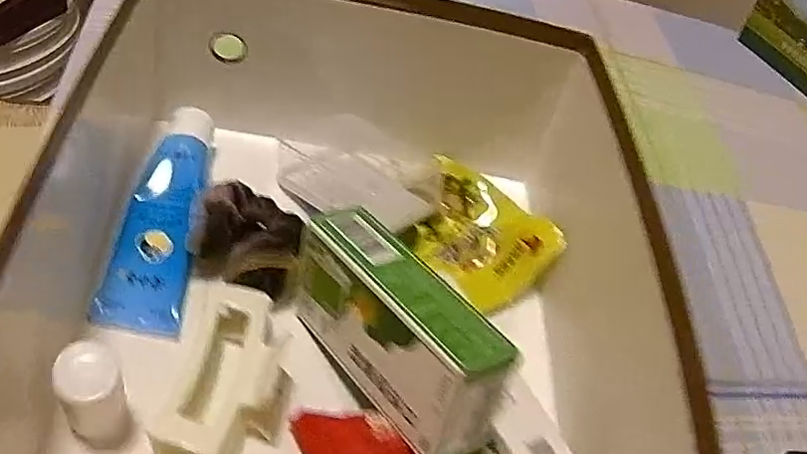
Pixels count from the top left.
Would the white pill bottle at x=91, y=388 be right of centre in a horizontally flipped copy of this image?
yes
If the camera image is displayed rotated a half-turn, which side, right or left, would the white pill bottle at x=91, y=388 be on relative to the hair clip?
right
